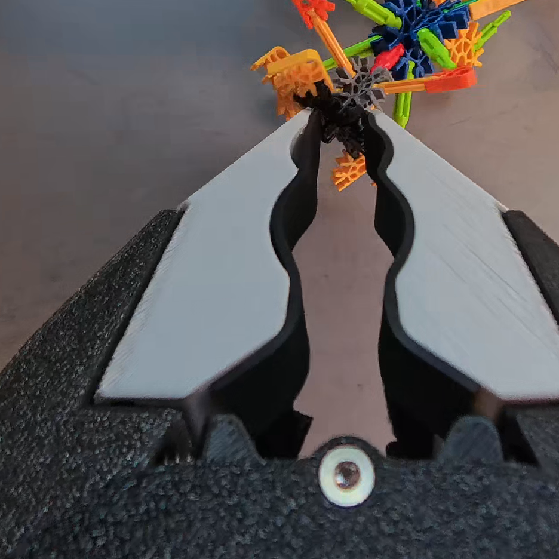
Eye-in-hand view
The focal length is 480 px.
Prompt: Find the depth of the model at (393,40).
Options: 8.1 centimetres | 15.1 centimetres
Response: 15.1 centimetres

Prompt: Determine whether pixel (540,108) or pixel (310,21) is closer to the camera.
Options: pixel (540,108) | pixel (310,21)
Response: pixel (310,21)

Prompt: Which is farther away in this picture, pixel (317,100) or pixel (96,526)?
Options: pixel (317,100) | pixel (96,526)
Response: pixel (317,100)

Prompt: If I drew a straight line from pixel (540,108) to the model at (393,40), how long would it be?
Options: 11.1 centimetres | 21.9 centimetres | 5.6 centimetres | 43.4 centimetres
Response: 11.1 centimetres

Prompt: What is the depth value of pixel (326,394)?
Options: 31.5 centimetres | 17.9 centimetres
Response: 17.9 centimetres

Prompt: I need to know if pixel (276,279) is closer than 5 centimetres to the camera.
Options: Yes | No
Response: No

